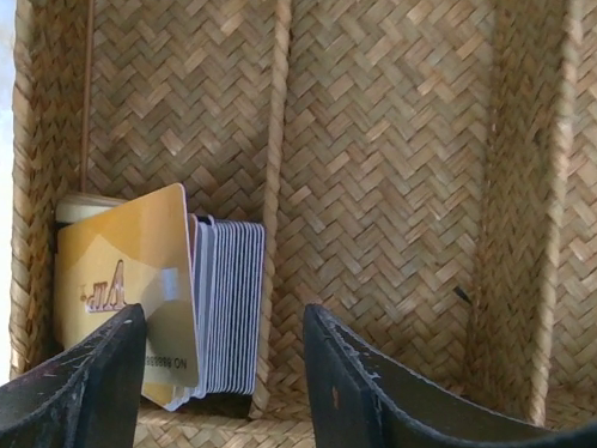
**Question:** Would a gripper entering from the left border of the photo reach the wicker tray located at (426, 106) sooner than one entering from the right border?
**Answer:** No.

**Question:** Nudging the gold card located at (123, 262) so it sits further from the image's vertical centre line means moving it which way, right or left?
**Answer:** Left.

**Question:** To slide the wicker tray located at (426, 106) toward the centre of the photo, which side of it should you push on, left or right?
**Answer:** Right.

